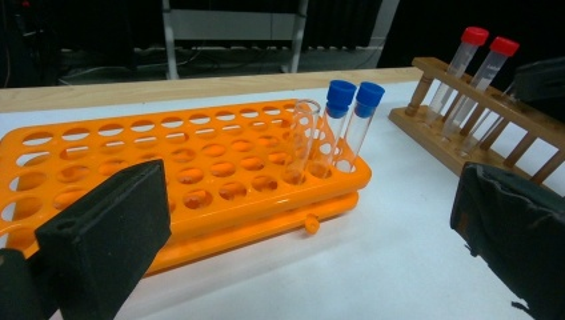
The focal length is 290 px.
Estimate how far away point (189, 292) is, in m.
0.182
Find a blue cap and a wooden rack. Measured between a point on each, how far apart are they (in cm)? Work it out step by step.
Blue cap: pixel (371, 91), depth ≈ 18.2 cm
Wooden rack: pixel (543, 127), depth ≈ 24.4 cm
Difference in the image plane ≈ 16.7 cm
Depth difference = 24.4 − 18.2 = 6.2 cm
Distance = √(difference in the image plane² + depth difference²) = √(16.7² + 6.2²) = 17.8 cm
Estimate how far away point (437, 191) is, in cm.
29.3
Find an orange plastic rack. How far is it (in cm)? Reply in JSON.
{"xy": [219, 144], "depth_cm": 22.5}
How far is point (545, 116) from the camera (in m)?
0.264
